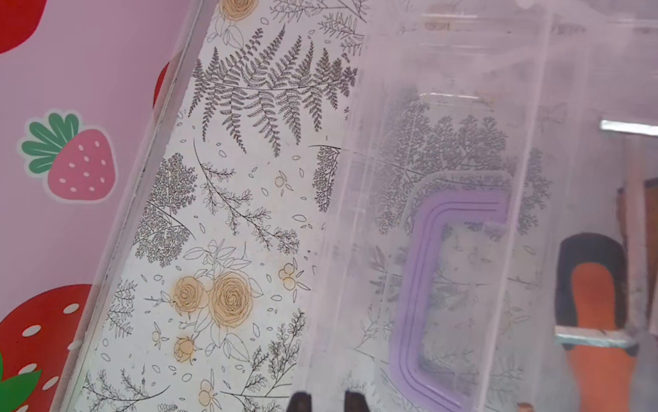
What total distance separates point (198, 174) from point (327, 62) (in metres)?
0.14

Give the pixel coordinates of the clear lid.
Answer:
(428, 112)

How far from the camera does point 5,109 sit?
0.29m

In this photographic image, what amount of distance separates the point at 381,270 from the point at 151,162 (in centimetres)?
23.3

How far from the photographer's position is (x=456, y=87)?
0.26 metres

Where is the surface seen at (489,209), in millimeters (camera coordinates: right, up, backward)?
(101, -2, -248)

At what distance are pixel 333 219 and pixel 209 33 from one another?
0.20 metres

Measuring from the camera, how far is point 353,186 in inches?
11.13

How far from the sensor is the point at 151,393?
32.4 centimetres

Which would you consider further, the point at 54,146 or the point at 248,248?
the point at 54,146

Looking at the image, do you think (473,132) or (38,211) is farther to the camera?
(38,211)

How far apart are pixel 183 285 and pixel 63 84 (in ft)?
0.60

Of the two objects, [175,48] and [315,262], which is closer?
[315,262]

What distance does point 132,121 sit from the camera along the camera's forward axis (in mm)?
389

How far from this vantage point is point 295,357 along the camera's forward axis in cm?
28.5

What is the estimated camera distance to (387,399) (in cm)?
25.7

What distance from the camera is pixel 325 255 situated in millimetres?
285

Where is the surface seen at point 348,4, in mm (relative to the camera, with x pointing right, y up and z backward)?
(14, 146, -300)
